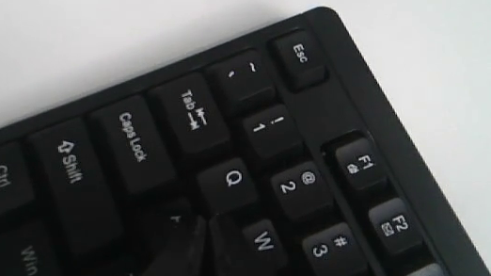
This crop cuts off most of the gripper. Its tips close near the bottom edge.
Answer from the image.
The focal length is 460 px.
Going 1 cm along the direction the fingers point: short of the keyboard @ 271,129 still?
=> Yes.
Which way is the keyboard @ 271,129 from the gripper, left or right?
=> right
